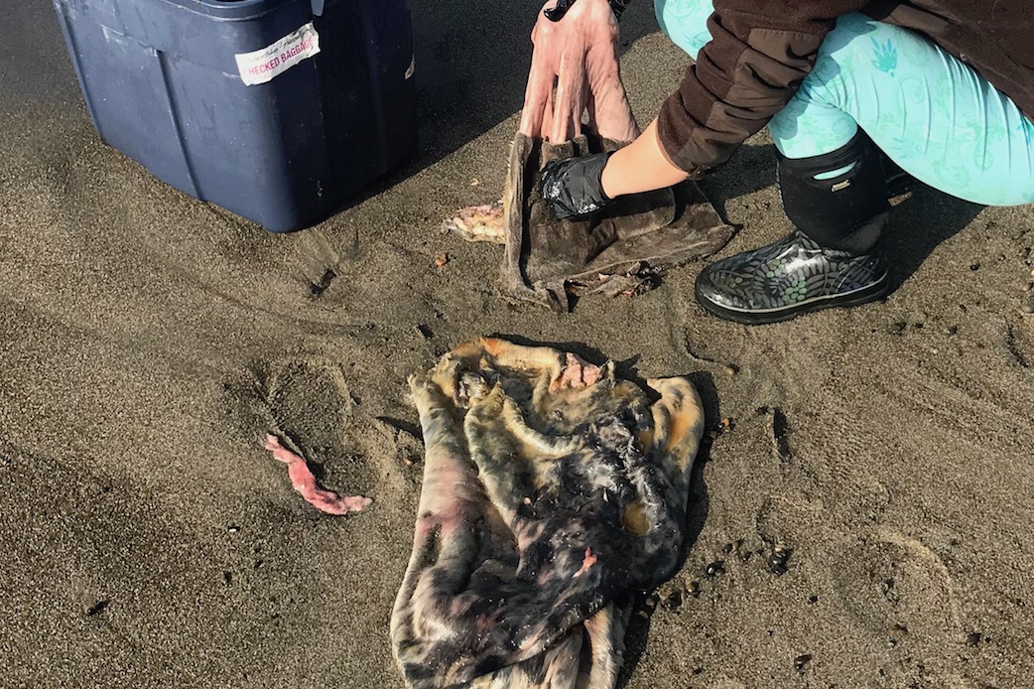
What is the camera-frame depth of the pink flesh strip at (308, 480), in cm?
271.3
